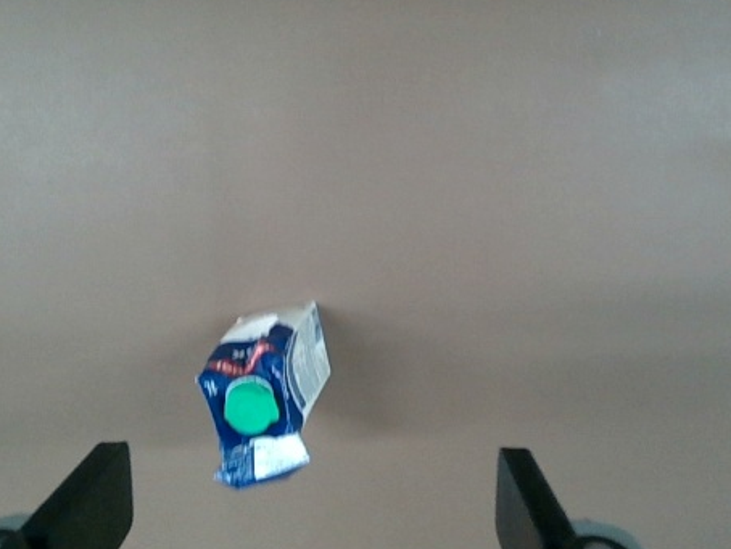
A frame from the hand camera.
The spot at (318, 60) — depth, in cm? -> I'd say 54.9 centimetres.
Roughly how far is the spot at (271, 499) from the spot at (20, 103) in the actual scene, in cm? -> 43.8 centimetres or so.
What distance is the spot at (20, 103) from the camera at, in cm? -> Depth: 55.5 centimetres.
